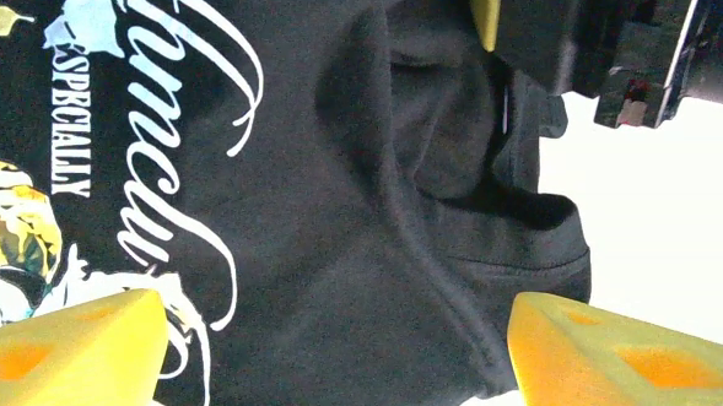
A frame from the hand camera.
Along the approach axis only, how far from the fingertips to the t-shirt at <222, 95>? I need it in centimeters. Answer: 7.7 centimeters along the approach axis.
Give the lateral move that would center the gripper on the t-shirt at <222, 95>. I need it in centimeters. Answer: Around 3.8 centimeters to the left.
